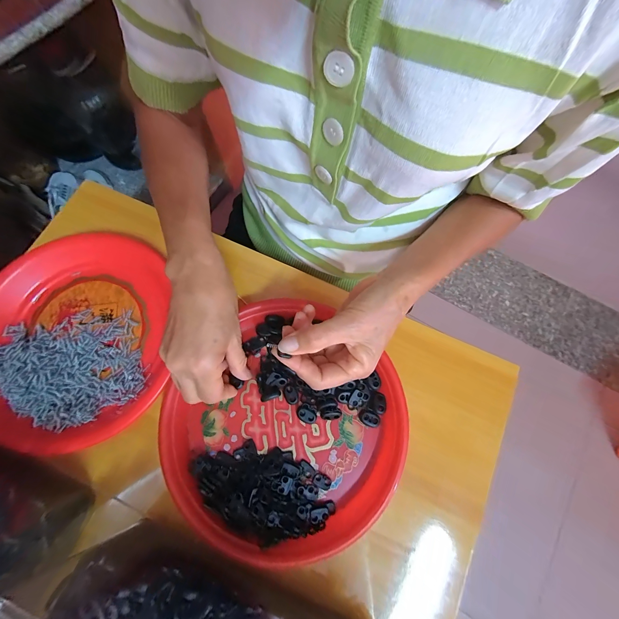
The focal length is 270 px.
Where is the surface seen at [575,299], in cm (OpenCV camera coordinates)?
(88.5, -3.2, 90.2)

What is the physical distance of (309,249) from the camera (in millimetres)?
332

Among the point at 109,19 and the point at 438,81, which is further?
the point at 109,19

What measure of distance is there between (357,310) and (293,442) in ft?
0.54

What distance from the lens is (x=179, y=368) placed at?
8.54 inches

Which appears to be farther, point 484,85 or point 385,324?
point 385,324

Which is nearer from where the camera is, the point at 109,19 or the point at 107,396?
the point at 107,396

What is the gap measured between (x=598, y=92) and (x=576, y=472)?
1103 millimetres

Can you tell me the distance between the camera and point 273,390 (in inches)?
11.40

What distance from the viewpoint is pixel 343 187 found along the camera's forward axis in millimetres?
231

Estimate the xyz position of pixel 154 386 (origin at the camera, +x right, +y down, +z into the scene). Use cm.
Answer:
(-15.9, 7.9, 27.8)

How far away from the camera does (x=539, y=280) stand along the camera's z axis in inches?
35.98

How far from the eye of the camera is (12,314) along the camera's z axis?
1.016 ft

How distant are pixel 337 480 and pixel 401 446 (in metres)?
0.07

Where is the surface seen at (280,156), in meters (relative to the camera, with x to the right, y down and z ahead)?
(-0.027, -0.138, 0.245)

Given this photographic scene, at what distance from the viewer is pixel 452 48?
0.13m

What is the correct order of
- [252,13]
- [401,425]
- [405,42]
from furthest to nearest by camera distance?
[401,425], [252,13], [405,42]

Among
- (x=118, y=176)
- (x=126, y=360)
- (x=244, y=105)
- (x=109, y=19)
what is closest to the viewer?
(x=244, y=105)

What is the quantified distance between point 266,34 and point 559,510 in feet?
3.98

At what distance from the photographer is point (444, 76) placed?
141 mm

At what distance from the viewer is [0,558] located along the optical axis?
0.21 m

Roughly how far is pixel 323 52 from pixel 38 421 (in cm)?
40.3

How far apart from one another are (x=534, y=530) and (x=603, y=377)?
51.7 centimetres
